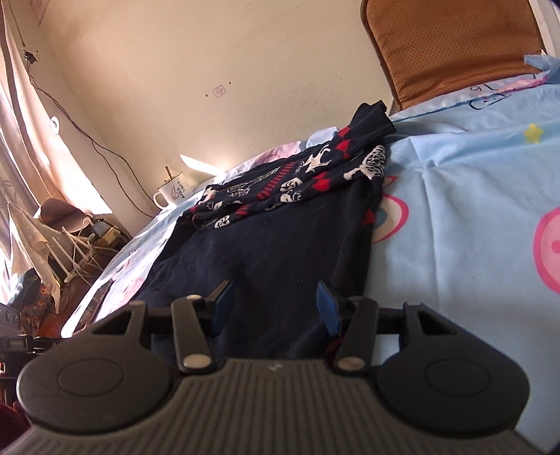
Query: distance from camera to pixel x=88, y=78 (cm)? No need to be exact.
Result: Approx. 61 centimetres.
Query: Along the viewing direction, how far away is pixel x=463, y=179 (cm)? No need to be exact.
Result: Approx. 18 centimetres.
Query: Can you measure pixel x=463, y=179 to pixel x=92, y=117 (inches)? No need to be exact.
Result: Approx. 42 inches.
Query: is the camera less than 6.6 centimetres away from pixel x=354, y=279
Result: No.
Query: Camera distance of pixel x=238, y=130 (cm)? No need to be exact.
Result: Approx. 59 centimetres.
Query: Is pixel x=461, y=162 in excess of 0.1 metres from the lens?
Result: Yes.
